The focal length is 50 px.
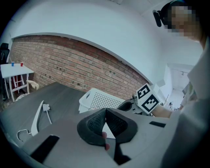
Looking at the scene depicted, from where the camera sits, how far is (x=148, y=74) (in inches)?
33.17

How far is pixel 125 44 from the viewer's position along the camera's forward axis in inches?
22.78

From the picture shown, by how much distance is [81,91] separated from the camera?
706 mm

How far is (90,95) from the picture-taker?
14.70 inches

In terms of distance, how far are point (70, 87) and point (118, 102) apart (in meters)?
0.69

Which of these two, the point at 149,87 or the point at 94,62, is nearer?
the point at 149,87

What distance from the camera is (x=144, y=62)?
73.8 cm

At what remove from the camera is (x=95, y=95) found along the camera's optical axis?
1.379 feet

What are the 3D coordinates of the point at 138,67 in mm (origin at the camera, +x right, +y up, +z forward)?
(561, 284, 728)

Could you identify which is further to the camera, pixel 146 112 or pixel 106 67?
pixel 106 67

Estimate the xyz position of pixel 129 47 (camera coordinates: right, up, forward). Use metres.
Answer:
(0.366, 0.555, 0.604)

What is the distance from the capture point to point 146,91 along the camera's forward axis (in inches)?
5.59

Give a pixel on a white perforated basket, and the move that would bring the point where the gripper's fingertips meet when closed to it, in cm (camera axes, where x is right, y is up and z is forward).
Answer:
[98, 98], offset (-6.9, -7.4, 31.3)

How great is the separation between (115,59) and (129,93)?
2.406ft

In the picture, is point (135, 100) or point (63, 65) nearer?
point (135, 100)

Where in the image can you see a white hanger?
(36, 117)

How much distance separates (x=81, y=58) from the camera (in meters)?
0.61

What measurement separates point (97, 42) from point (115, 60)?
15.06 inches

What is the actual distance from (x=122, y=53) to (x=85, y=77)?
63.0 cm
